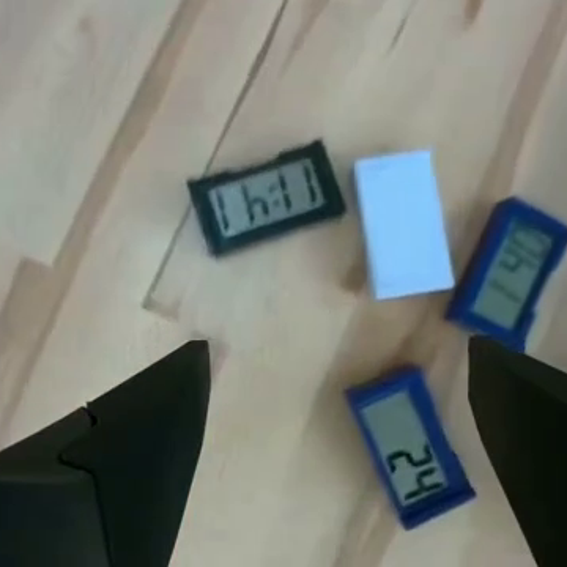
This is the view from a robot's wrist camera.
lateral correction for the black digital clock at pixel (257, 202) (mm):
left: 30
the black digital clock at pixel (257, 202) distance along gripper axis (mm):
125
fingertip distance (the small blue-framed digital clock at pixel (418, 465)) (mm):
133
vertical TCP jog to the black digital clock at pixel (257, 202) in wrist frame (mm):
up: 9
